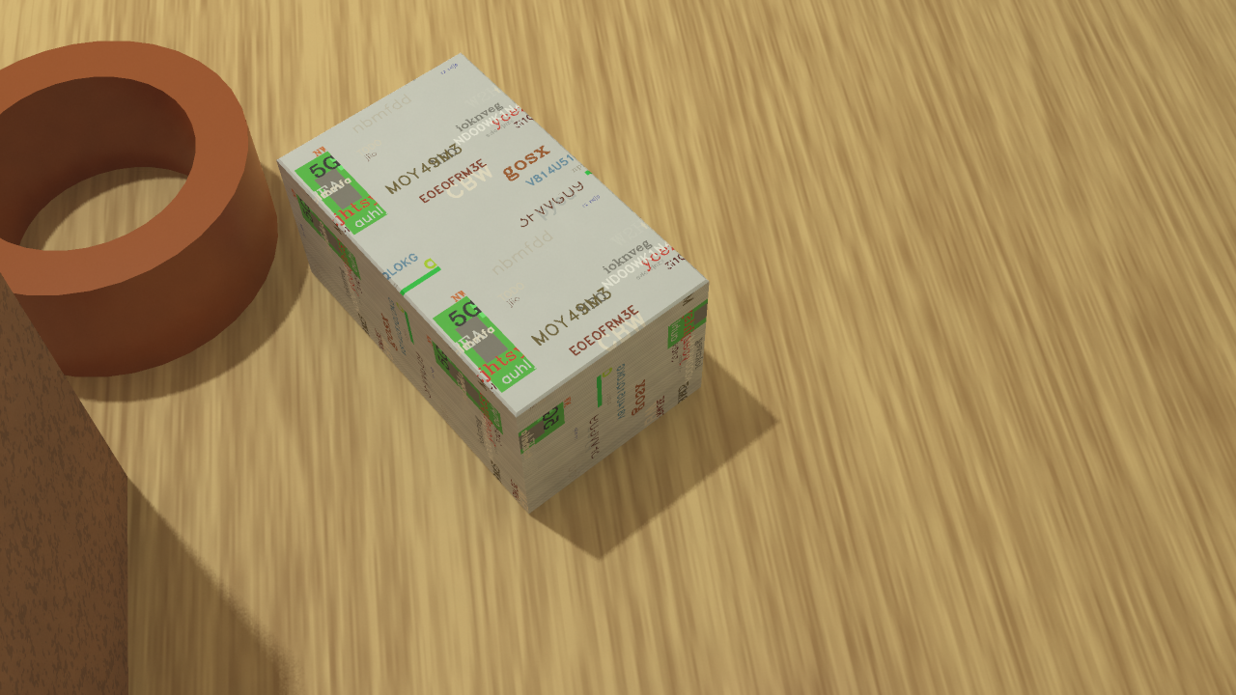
How wide should I open the fingers to get around the box?
A: 9 centimeters B: 6 centimeters C: 4 centimeters D: 3 centimeters
Answer:
A
Measure the box for me, longest side.
A: 14 centimeters B: 21 centimeters
Answer:
A
